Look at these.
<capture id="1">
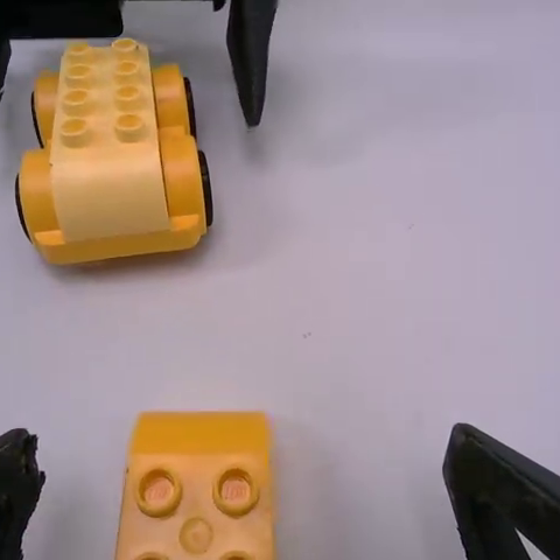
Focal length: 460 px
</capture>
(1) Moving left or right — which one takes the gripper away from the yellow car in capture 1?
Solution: Right
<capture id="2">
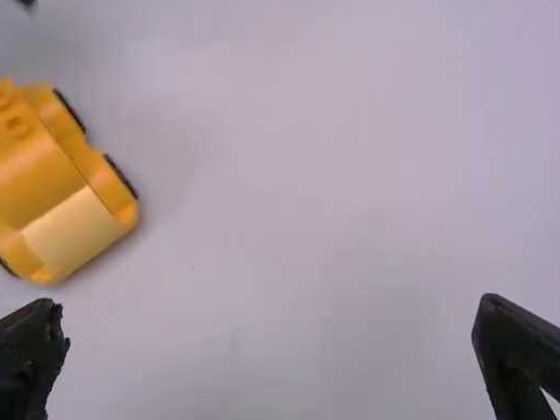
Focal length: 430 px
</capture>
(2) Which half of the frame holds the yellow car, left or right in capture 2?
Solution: Left
